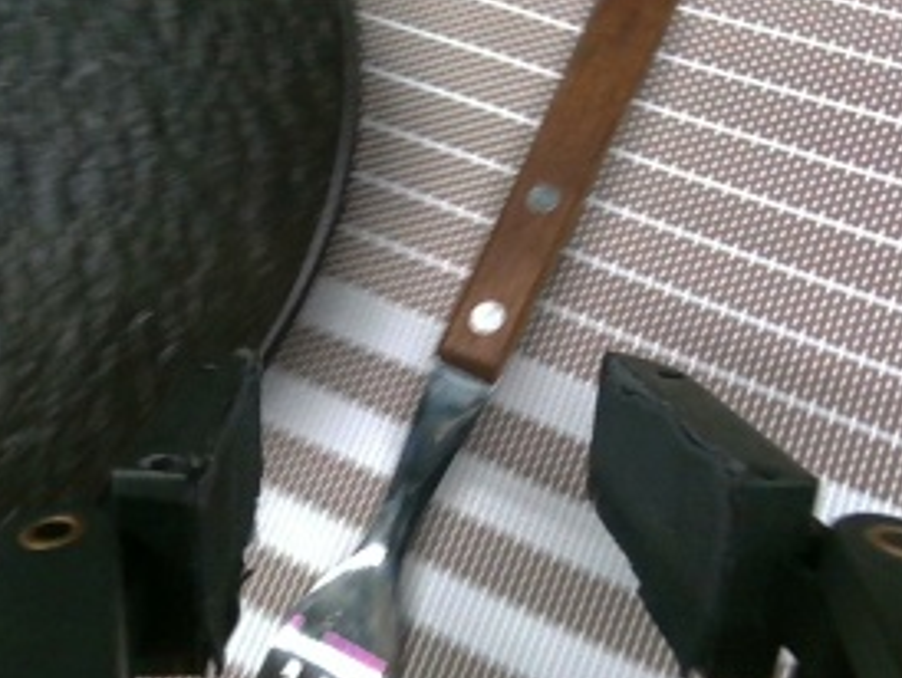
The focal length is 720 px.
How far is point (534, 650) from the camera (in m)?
0.135
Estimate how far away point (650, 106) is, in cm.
15.9
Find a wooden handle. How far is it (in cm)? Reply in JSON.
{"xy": [627, 24], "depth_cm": 15.5}
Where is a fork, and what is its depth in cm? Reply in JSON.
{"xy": [330, 666], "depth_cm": 13.8}
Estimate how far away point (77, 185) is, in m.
0.164
